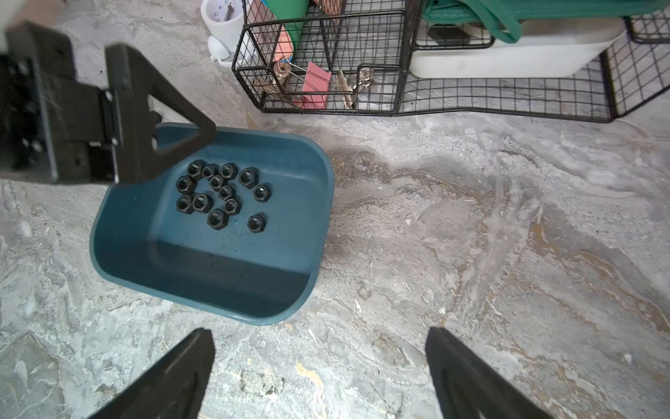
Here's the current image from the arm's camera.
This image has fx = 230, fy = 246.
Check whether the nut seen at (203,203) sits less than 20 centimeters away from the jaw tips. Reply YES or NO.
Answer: NO
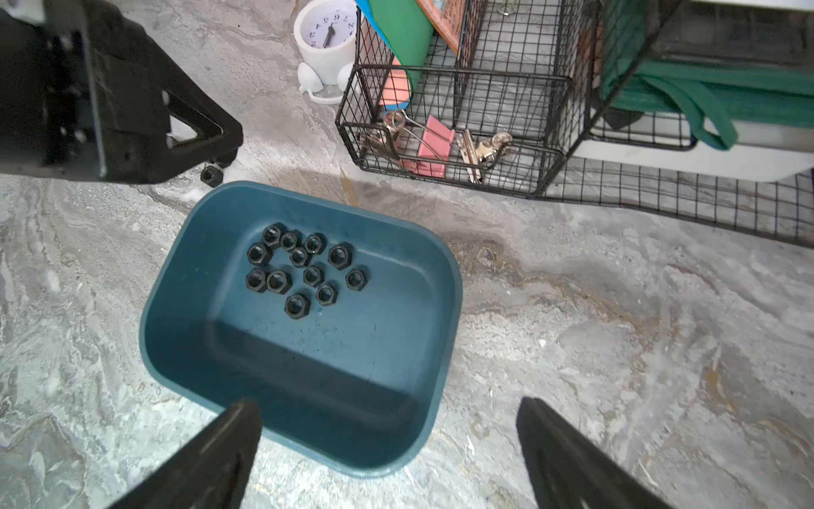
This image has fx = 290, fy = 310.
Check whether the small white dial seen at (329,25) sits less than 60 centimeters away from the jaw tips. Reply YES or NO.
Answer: YES
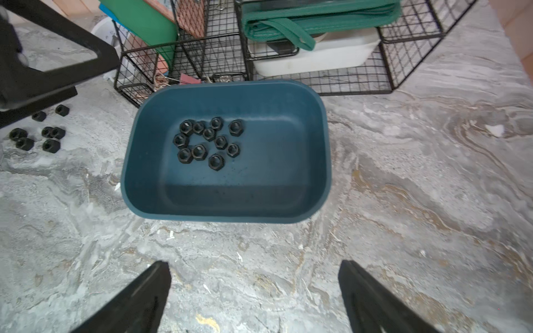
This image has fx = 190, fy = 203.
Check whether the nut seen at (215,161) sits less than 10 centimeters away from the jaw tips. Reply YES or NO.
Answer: NO
